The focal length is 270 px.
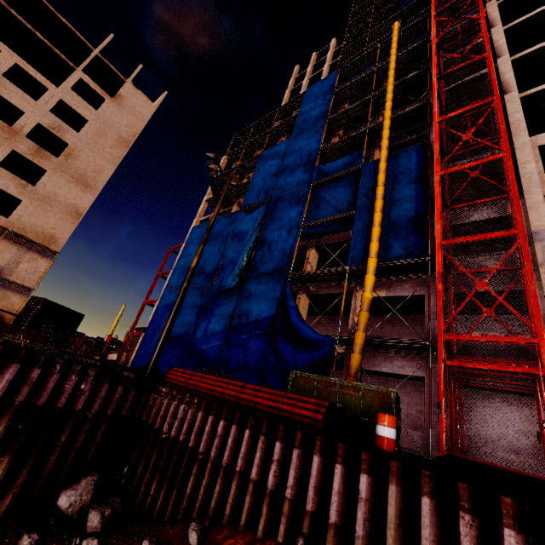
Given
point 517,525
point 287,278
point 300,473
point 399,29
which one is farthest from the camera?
point 399,29

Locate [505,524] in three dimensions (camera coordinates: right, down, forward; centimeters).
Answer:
(316, 342, 370)

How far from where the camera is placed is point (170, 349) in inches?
860

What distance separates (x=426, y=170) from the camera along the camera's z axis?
49.1 feet

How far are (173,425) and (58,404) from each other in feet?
11.1

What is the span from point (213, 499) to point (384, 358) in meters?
9.81

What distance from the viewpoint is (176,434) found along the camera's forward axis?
8.41 metres

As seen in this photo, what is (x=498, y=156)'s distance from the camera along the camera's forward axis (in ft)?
38.1

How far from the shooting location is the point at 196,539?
5801 millimetres

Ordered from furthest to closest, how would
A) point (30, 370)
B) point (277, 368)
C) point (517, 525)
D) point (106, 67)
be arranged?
point (106, 67), point (277, 368), point (30, 370), point (517, 525)

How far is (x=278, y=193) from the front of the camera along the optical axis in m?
23.3

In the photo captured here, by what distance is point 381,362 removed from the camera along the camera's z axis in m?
13.4

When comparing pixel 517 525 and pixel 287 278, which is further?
pixel 287 278

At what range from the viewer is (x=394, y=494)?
14.9ft

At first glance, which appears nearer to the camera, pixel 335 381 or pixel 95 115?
pixel 335 381

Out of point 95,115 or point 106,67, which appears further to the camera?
point 106,67

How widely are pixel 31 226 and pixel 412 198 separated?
3308 cm

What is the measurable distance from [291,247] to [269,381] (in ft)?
28.7

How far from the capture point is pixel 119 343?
437 inches

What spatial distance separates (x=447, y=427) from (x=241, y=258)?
16031mm

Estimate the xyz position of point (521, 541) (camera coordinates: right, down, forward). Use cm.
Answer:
(328, 354, 359)

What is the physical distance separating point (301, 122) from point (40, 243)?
28.4 meters

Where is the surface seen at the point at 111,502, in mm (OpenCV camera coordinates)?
(-4526, 6495, 7684)
